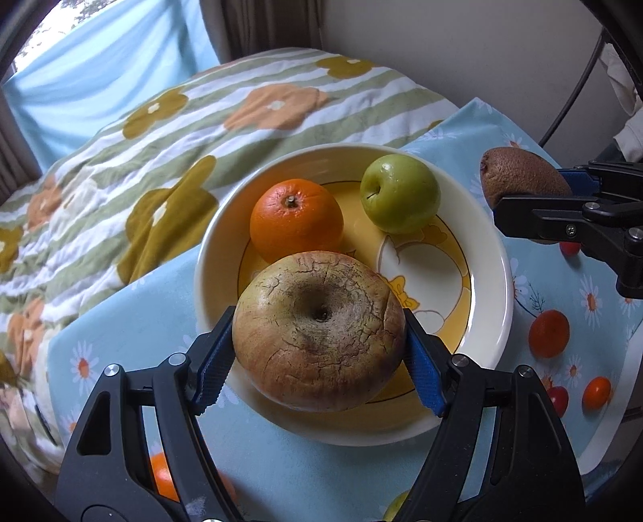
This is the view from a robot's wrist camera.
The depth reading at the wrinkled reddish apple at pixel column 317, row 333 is 0.080m.
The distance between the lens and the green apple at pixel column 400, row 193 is 0.141m.
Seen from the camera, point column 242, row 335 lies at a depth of 0.083m.
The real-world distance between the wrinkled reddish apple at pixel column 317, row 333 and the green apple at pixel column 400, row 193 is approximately 0.099m.
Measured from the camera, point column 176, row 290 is 0.163m away.
